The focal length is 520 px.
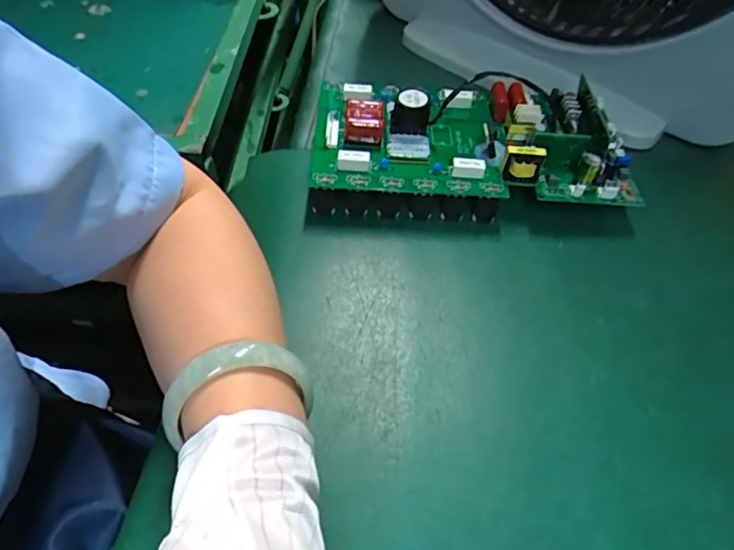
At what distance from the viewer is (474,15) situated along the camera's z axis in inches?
18.49

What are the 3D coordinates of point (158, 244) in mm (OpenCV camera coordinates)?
(-112, -16, 278)

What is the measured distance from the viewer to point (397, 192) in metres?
0.353

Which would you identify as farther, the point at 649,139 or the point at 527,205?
the point at 649,139

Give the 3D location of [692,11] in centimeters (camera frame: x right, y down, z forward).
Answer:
(23.9, -19.3, 37.9)

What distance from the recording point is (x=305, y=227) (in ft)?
1.208

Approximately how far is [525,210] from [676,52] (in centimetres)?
17.9

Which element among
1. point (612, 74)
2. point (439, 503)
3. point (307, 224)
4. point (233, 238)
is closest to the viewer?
point (439, 503)

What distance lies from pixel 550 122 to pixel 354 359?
0.257 metres

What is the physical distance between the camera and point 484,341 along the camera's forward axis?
0.319 meters

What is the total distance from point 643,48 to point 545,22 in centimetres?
8.2

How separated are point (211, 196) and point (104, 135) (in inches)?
2.94

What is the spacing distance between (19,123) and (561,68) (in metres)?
0.420

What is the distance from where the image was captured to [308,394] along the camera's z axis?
0.830 feet

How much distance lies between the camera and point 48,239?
9.09 inches

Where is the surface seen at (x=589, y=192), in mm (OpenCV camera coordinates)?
(155, -57, 359)

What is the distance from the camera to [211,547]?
0.162 meters

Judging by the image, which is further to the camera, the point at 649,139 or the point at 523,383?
the point at 649,139

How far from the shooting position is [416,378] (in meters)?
0.301

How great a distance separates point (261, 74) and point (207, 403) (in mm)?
535

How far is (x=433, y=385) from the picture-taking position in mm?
300

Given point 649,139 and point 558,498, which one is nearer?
point 558,498

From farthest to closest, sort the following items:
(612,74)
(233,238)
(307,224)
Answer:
(612,74)
(307,224)
(233,238)
